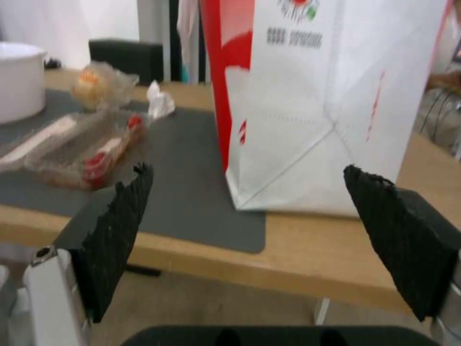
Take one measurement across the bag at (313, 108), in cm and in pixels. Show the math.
True size ≈ 24.5 cm
Edge pixels: (215, 108), (418, 108)
Size in the image = 418 - 215 = 203 px
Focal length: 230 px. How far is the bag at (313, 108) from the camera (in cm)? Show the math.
Depth = focal length × true size / size in the image = 230 × 24.5 / 203 = 27.8 cm
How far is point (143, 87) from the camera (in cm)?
76.5
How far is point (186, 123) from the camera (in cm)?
53.3
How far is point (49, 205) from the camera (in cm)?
28.6
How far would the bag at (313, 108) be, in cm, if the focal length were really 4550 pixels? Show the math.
Depth = focal length × true size / size in the image = 4550 × 24.5 / 203 = 549.1 cm
